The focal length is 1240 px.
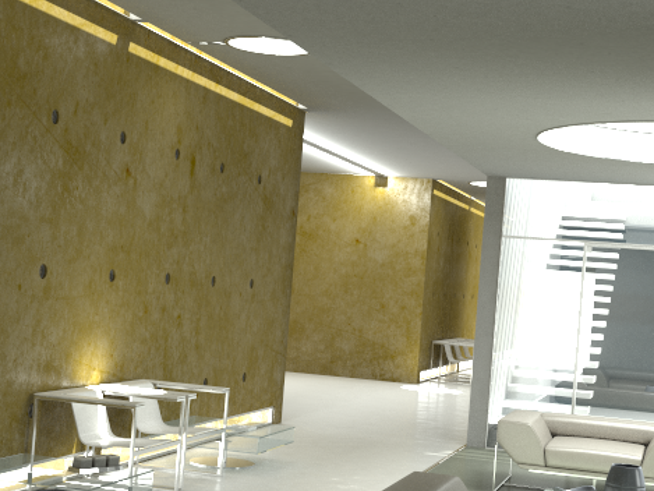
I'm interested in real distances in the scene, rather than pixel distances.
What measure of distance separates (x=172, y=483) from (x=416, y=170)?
10.5 m

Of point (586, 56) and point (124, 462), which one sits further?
point (124, 462)

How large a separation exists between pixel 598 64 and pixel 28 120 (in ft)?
11.8

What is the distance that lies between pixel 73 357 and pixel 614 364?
5.63 m

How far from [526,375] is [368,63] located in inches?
244

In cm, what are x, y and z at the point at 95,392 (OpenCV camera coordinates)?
(-157, 100, 843)

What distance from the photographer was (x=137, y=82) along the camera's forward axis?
9.19m

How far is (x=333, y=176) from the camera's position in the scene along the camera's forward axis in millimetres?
20218

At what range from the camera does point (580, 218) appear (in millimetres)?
12048

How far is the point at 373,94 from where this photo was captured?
765 cm

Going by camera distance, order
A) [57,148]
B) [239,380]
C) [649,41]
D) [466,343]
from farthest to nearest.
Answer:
[466,343]
[239,380]
[57,148]
[649,41]

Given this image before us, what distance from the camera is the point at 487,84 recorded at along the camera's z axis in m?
6.95

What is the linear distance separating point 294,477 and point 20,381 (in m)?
2.54

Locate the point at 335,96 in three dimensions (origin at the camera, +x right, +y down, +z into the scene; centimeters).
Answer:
(8, -142, 1192)

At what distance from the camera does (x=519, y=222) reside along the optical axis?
12.2 meters

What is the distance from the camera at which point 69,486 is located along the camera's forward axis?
22.3 feet

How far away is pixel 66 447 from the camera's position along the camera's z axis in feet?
27.8

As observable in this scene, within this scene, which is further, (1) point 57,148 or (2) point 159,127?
(2) point 159,127

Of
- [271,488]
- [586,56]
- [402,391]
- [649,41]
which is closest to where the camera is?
[649,41]

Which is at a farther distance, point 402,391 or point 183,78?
point 402,391

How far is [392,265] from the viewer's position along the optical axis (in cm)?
1988

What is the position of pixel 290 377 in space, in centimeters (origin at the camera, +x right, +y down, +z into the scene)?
(-56, 205, 1918)

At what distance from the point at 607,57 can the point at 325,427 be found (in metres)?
7.67
